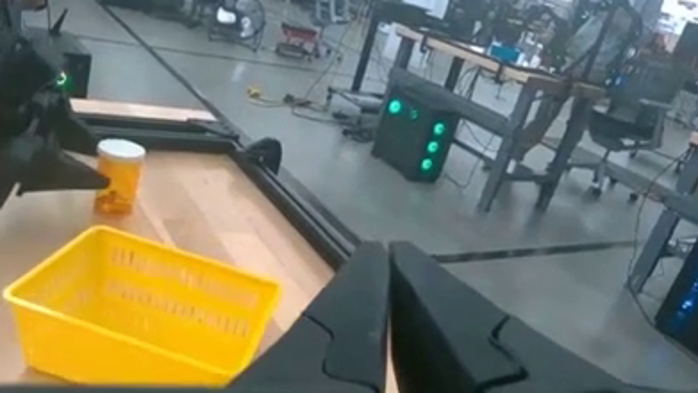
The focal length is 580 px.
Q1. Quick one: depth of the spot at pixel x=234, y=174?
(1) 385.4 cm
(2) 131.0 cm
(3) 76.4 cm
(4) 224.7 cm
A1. 3

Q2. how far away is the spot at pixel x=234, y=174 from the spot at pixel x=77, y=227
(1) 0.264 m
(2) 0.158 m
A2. 1

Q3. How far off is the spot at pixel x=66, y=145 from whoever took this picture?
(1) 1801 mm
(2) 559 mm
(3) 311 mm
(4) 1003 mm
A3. 2

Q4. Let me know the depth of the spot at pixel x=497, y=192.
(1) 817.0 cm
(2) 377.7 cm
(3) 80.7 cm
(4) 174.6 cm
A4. 2

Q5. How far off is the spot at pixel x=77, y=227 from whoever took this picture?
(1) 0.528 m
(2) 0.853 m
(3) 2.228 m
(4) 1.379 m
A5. 1

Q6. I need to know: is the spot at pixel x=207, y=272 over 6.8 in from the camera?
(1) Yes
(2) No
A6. 1

